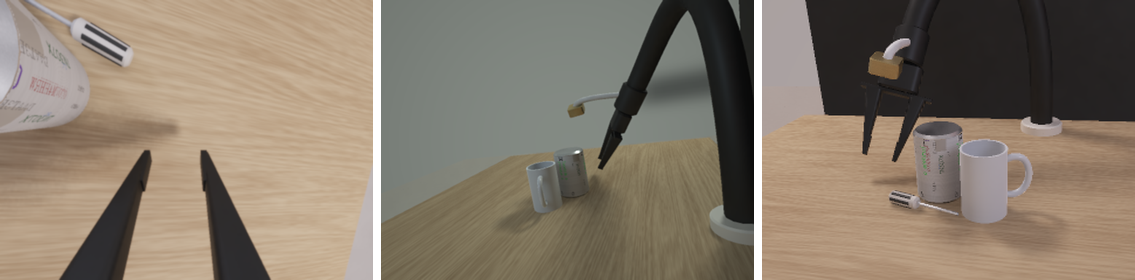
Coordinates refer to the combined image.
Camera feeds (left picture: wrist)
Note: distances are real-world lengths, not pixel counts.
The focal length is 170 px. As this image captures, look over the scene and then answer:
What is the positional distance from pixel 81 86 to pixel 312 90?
0.927 feet

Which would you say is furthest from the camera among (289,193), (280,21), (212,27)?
(289,193)

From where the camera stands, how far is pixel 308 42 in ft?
0.748

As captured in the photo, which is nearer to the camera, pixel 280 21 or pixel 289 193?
pixel 280 21

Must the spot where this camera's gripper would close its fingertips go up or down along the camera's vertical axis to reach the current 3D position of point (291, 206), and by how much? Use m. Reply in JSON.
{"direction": "down", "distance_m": 0.086}

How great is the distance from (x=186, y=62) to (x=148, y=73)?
43mm

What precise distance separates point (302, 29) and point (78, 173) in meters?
0.320

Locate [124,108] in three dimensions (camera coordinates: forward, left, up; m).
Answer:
(0.174, 0.063, 0.032)

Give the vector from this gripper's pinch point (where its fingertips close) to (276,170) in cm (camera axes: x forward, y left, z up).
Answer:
(8.2, -13.7, -2.8)

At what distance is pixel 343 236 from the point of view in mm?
303

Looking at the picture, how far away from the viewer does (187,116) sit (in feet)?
0.636

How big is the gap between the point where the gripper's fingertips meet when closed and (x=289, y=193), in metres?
0.199

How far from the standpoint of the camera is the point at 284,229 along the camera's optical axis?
26.0 centimetres

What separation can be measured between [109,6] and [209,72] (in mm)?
115

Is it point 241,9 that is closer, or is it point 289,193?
point 241,9

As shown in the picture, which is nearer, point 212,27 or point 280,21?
point 212,27

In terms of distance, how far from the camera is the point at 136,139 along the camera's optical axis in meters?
0.181

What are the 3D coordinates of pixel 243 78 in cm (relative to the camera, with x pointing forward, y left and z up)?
(20.7, -6.9, 7.5)

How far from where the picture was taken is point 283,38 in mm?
216

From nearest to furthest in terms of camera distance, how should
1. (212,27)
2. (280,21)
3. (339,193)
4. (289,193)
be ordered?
1. (212,27)
2. (280,21)
3. (289,193)
4. (339,193)

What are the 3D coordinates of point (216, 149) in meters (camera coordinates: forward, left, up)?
(0.210, -0.037, -0.012)

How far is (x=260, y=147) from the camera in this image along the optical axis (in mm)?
228

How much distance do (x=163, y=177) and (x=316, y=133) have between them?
0.765 feet

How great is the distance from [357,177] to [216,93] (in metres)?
0.301

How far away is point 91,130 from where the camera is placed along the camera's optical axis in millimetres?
168

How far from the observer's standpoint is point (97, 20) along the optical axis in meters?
0.158
